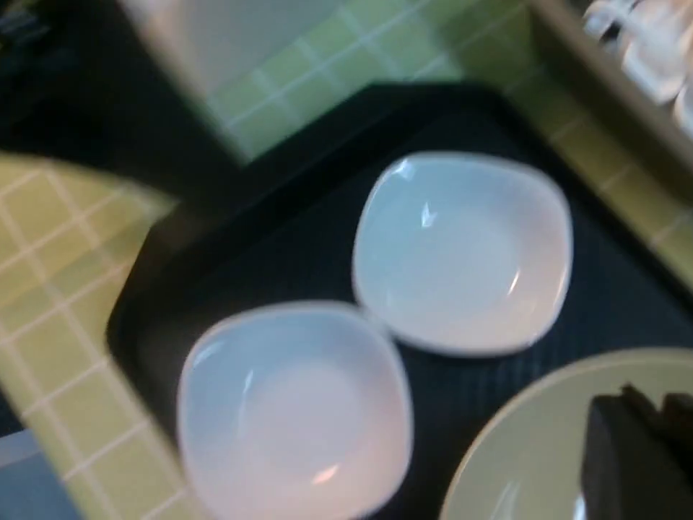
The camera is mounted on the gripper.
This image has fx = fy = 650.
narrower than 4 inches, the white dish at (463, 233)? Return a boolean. false
